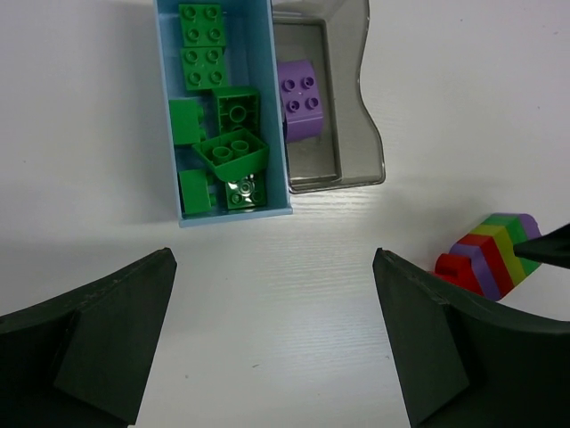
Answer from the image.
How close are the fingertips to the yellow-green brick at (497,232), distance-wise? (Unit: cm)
29.5
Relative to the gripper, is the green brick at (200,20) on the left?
Yes.
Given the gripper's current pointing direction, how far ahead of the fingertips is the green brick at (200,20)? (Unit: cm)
20.1
